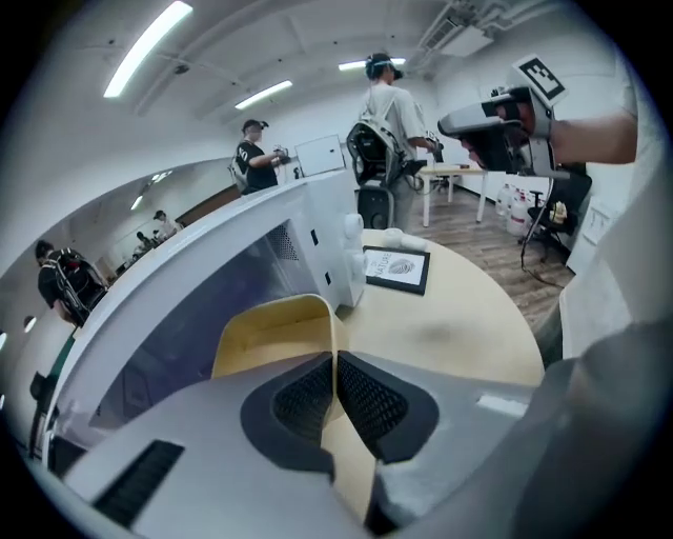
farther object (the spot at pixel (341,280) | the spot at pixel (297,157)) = the spot at pixel (297,157)
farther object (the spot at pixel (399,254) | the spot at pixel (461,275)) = the spot at pixel (399,254)
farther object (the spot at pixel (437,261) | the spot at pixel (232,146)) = the spot at pixel (232,146)
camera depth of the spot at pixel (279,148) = 132.4 centimetres
